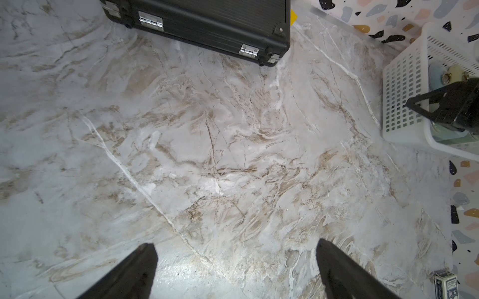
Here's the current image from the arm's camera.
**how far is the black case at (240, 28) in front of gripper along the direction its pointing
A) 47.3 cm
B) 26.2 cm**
B) 26.2 cm

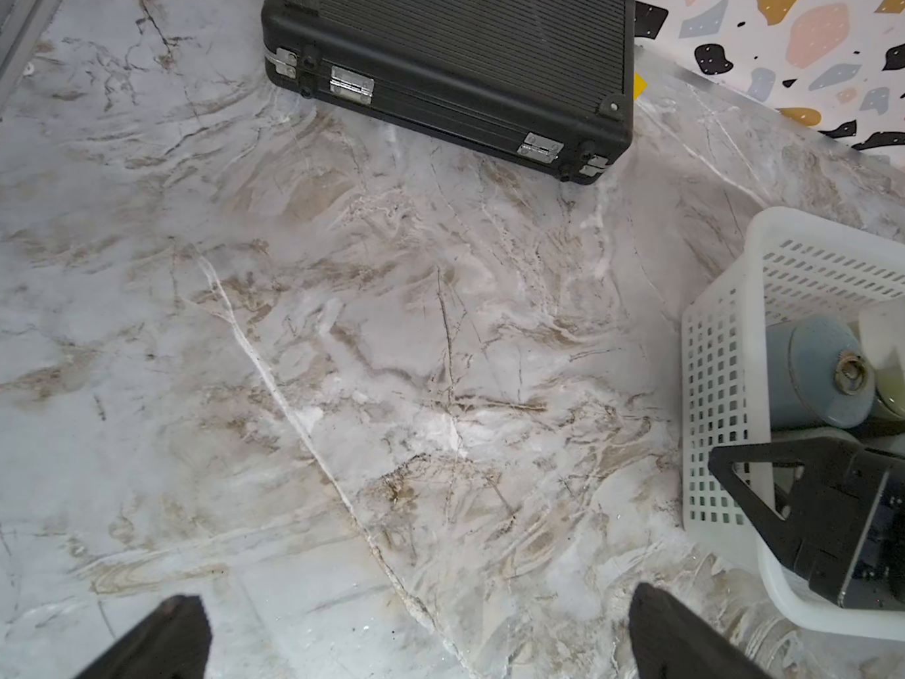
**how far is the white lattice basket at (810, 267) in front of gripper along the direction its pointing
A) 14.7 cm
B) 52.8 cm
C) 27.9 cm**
C) 27.9 cm

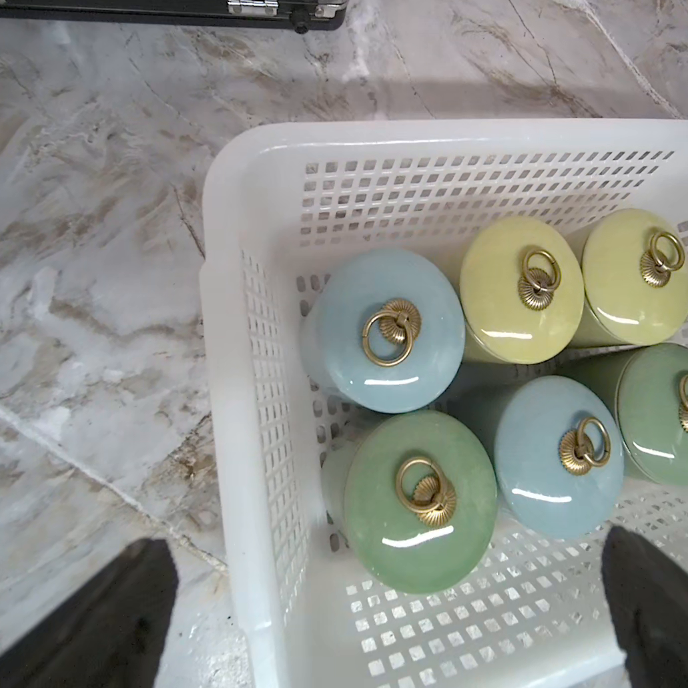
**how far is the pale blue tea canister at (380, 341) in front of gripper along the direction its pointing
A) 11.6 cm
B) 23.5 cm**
A) 11.6 cm

